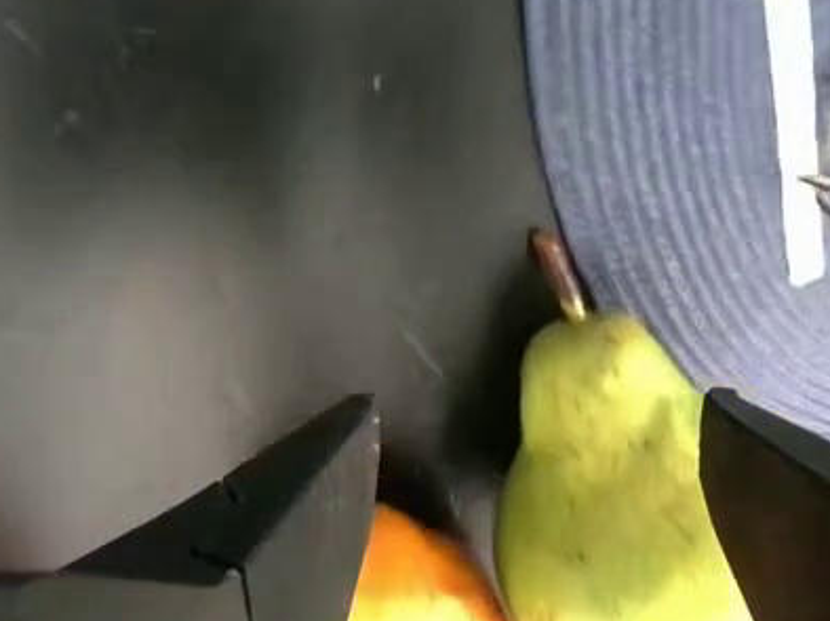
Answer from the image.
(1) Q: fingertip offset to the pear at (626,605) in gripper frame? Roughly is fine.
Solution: Relative to the jaws and in their own frame, the pear at (626,605) is 16 mm to the right, 43 mm down and 7 mm forward.
